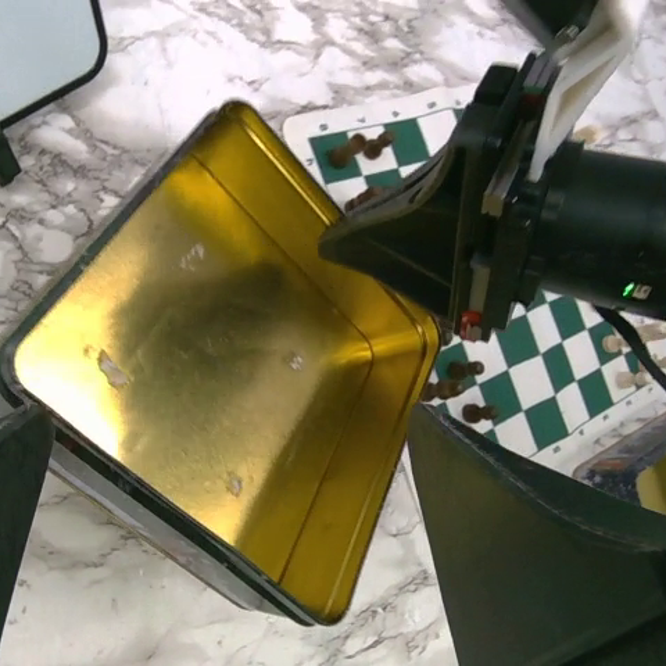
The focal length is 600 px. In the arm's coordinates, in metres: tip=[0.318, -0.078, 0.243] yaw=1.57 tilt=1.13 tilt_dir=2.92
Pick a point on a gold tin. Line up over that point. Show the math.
Gold tin: at (224, 361)
Going straight down, the gripper lands at: (116, 439)
Error right in the picture ~ 0.056 m
Error up in the picture ~ 0.041 m
Picture right, in the arm's axes = (cos(yaw), sin(yaw)) = (cos(1.57), sin(1.57)) = (0.001, 1.000)
Picture up, in the arm's axes = (-sin(yaw), cos(yaw)) = (-1.000, 0.001)
Move = error right * picture right + error up * picture up = 0.056 * (0.001, 1.000) + 0.041 * (-1.000, 0.001) = (-0.041, 0.056) m
New position = tip + move = (0.318, -0.078) + (-0.041, 0.056) = (0.277, -0.022) m
Length of the move = sqrt((-0.041)**2 + 0.056**2) = 0.069 m
Lined up already (within 0.02 m)? 0.069 >= 0.02, so no
